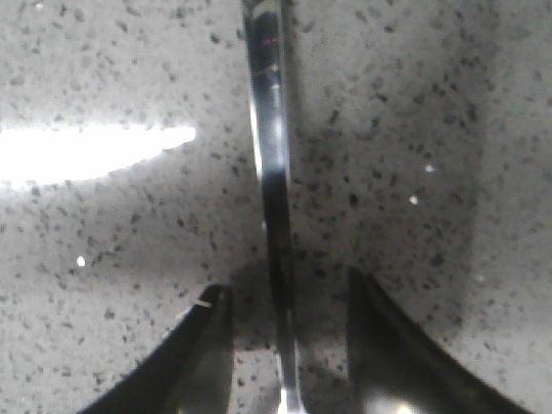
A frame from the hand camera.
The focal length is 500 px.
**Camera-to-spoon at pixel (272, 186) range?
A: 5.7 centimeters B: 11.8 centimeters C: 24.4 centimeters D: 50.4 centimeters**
B

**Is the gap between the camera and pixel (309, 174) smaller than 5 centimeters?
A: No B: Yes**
A

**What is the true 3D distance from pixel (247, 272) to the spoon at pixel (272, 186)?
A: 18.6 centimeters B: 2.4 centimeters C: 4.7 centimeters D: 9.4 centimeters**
B

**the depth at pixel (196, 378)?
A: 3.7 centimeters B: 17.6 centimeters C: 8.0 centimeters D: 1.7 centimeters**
C

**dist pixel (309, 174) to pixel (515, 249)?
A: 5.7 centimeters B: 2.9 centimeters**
A

